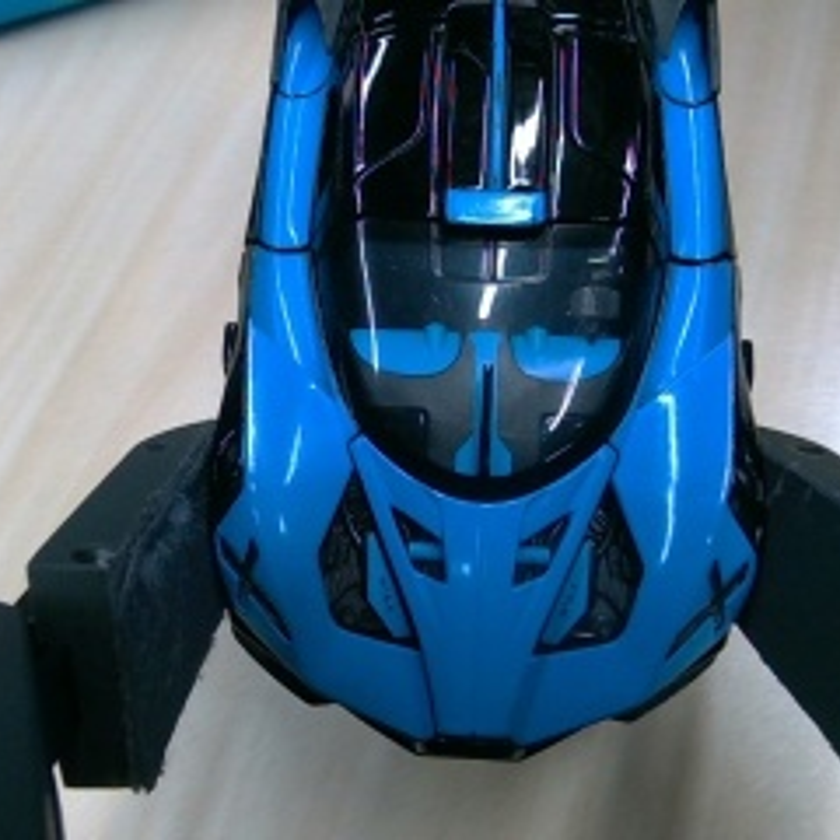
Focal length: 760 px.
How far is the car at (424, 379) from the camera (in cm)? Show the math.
True size ≈ 5.6 cm
Endpoints: (229, 379), (747, 379)
Size in the image = 747 - 229 = 518 px
Distance = focal length · true size / size in the image = 760 · 5.6 / 518 = 8.2 cm
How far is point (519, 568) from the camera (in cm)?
7.8
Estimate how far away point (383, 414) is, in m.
0.083
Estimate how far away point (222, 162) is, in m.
0.206
